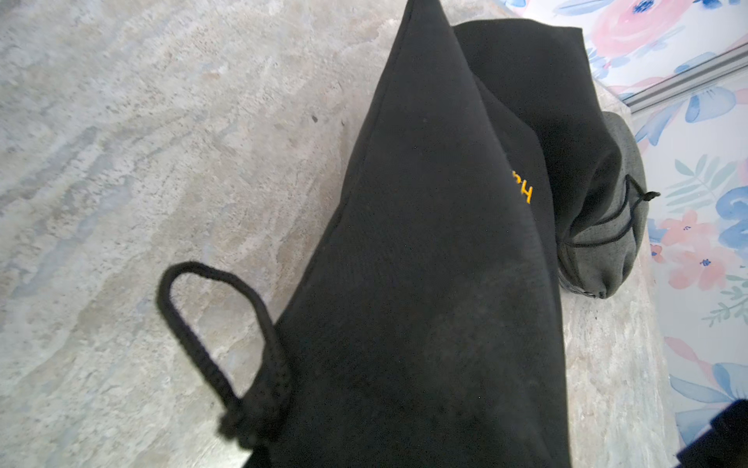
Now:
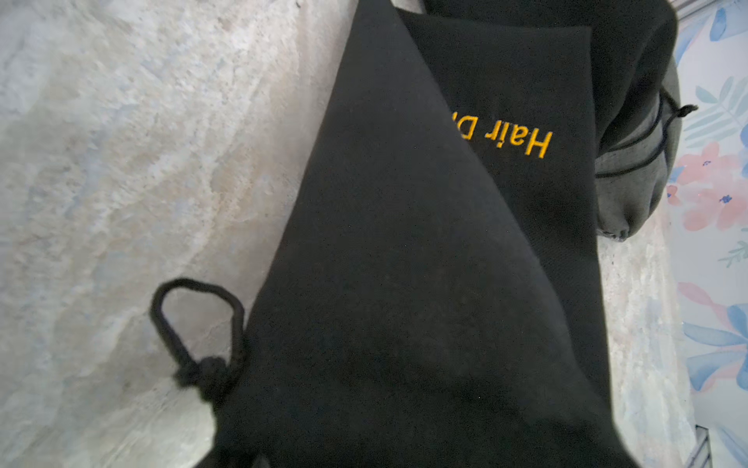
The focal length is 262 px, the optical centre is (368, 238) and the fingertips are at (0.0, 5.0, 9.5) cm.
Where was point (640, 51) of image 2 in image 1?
[593, 170]
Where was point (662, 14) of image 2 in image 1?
[607, 147]
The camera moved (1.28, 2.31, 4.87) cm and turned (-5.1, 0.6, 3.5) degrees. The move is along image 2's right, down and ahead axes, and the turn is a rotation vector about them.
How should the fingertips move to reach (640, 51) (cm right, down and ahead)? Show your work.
Same point in image 1: (593, 170)
Lens distortion: small
Corrected for the turn = (593, 170) rotated by (5.1, -0.6, -3.5) degrees = (590, 131)
Disparity in y = 131 − 51 = 80 px
Pixels from centre = 131 − 238 = -107 px
Depth = (focal length × move down − pixels from centre × move ahead) / disparity = (262 × 2.31 − (-107) × 4.87) / 80 = (605.22 − (-521.09)) / 80 = 1126.31 / 80 = 14.1 cm
Right of the camera ≈ 14.7 cm
Down from the camera ≈ -9.4 cm
Offset = (right, down, depth) − fingertips = (14.7, -9.4, 14.1) − (0.0, 5.0, 9.5) = (14.7, -14.4, 4.6) cm
Between the fingers? no
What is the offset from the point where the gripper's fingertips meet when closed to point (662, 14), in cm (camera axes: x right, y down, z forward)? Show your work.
Same point in image 1: (607, 147)
Lens distortion: small
Corrected for the turn = (607, 147) rotated by (5.1, -0.6, -3.5) degrees = (604, 106)
Disparity in y = 106 − 14 = 92 px
Pixels from centre = 106 − 238 = -132 px
Depth = (focal length × move down − pixels from centre × move ahead) / disparity = (262 × 2.31 − (-132) × 4.87) / 92 = (605.22 − (-642.84)) / 92 = 1248.06 / 92 = 13.6 cm
Right of the camera ≈ 15.3 cm
Down from the camera ≈ -10.9 cm
Offset = (right, down, depth) − fingertips = (15.3, -10.9, 13.6) − (0.0, 5.0, 9.5) = (15.3, -15.9, 4.1) cm
Between the fingers? no
